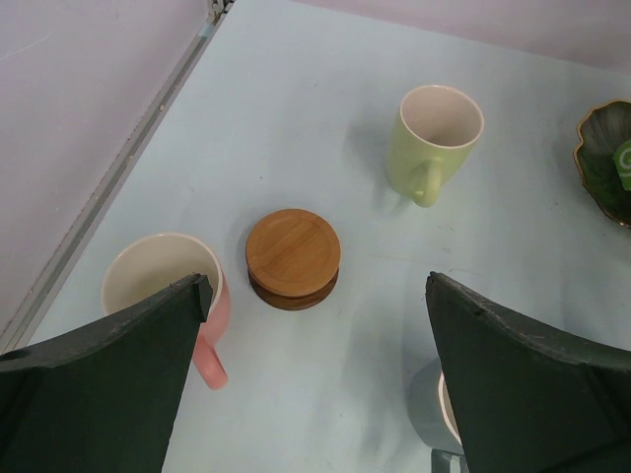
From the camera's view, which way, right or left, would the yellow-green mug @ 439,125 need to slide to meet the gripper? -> left
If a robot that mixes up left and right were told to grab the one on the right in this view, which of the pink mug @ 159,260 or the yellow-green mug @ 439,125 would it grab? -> the pink mug
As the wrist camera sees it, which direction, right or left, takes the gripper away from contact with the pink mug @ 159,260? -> right
